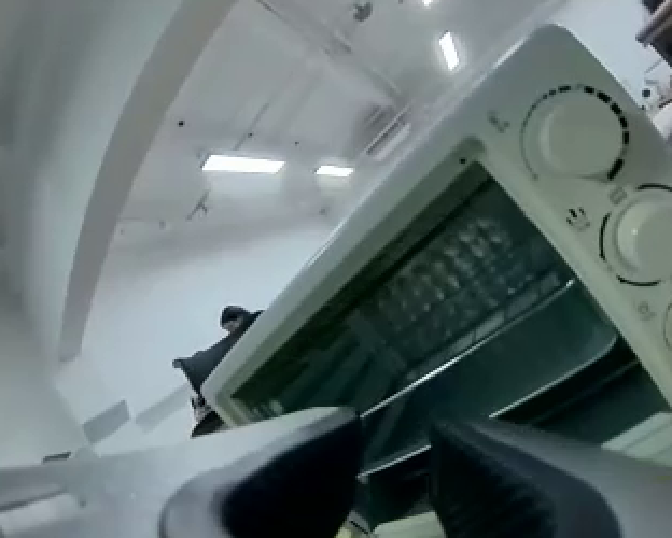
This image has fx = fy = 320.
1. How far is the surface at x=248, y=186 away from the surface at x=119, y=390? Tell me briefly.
The surface at x=119, y=390 lies at a distance from the surface at x=248, y=186 of about 3.1 meters.
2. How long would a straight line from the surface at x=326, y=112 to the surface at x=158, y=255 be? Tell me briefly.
The surface at x=158, y=255 lies at a distance from the surface at x=326, y=112 of about 2.9 meters.
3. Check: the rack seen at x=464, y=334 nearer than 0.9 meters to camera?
yes
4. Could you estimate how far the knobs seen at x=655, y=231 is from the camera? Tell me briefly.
The knobs seen at x=655, y=231 lies at roughly 0.1 meters from the camera.
